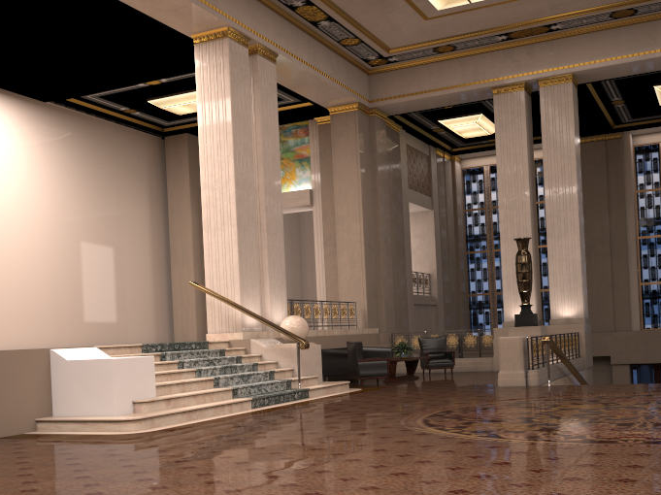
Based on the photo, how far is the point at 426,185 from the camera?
981 inches

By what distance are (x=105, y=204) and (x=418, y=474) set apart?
53.0ft

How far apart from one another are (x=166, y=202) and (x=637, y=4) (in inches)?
476

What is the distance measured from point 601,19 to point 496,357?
7.39 meters

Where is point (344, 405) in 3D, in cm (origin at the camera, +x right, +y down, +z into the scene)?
(19, 215, 1155)

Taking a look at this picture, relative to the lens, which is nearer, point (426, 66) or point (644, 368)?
point (426, 66)

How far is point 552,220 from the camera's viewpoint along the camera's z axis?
1896 centimetres

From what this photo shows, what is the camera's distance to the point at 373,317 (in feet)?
66.1

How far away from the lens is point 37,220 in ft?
60.0

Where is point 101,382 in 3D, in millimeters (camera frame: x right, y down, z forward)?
(-2657, 1567, 9751)

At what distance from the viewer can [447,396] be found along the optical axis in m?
12.3

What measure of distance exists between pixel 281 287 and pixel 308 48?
16.8 ft

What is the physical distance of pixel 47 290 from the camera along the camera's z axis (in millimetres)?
18309

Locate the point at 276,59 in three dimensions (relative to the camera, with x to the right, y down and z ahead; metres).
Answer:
(-1.04, -3.55, 16.70)

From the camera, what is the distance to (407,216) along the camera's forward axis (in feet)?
75.3

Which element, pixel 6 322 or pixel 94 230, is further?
pixel 94 230

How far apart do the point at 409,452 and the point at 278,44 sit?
1148cm

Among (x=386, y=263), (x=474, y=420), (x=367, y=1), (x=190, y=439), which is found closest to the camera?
(x=190, y=439)

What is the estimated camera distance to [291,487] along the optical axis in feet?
17.4

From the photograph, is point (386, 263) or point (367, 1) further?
point (386, 263)

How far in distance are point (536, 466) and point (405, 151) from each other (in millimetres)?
17943

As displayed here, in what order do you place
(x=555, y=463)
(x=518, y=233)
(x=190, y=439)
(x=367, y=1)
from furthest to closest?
1. (x=518, y=233)
2. (x=367, y=1)
3. (x=190, y=439)
4. (x=555, y=463)

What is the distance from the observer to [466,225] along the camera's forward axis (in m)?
27.3
